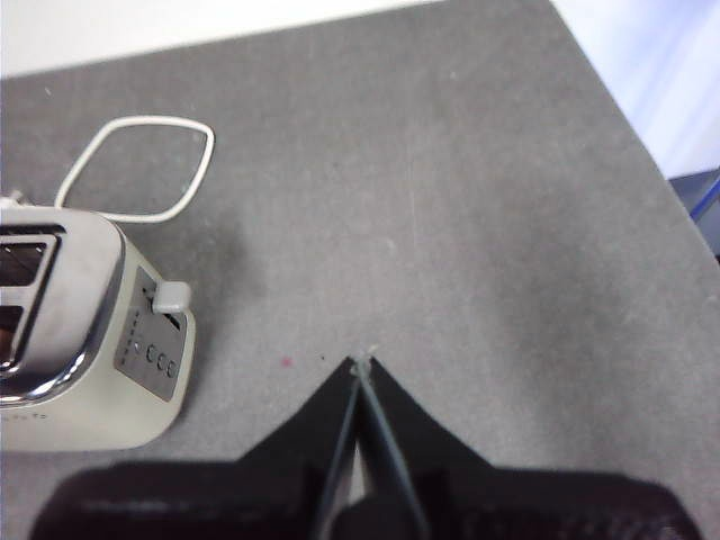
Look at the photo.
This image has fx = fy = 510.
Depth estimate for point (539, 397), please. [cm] 48.2
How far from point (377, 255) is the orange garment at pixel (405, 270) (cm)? no orange garment in view
